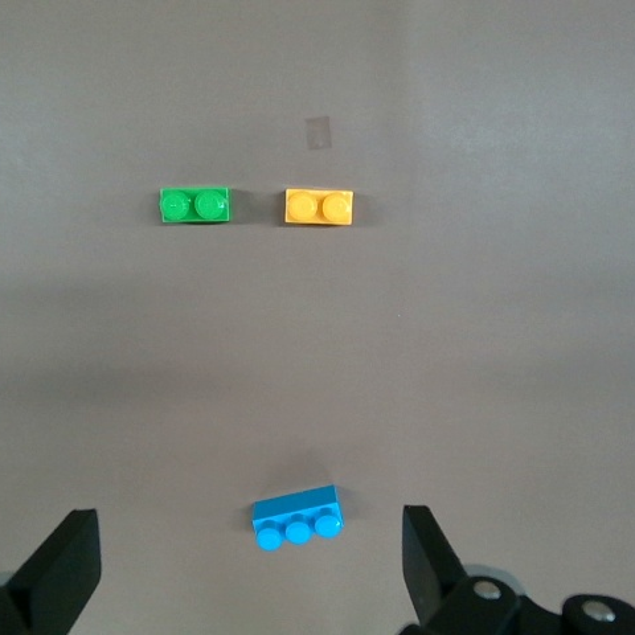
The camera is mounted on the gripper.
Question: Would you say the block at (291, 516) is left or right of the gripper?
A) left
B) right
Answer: B

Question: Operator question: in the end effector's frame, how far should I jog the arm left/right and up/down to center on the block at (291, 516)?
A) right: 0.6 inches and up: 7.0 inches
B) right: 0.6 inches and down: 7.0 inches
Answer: B

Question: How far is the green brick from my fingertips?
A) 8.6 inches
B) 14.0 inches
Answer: B

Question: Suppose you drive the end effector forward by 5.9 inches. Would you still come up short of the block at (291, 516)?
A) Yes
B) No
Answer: A

